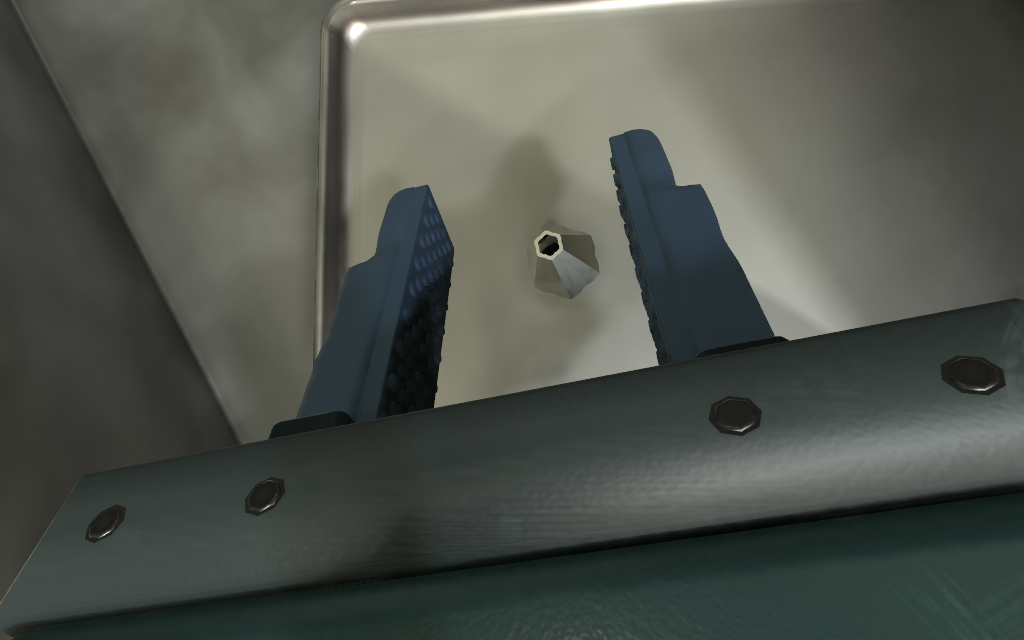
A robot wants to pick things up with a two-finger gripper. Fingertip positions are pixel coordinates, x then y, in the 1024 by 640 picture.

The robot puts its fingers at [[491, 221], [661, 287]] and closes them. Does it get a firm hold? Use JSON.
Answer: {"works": true}

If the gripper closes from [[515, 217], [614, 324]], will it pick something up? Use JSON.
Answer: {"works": true}

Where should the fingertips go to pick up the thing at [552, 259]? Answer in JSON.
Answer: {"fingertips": [[529, 227], [605, 307]]}

